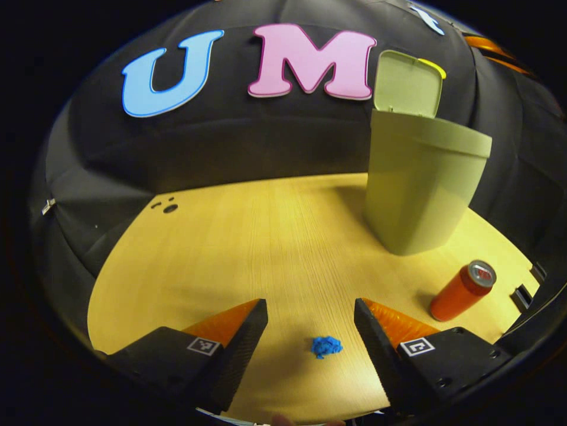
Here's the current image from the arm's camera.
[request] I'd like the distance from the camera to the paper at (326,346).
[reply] 0.170 m.
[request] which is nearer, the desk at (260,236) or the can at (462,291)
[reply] The can.
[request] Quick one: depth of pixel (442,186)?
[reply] 0.217 m.
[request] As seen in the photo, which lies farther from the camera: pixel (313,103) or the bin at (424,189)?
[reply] Pixel (313,103).
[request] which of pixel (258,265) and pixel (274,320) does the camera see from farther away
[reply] Pixel (258,265).
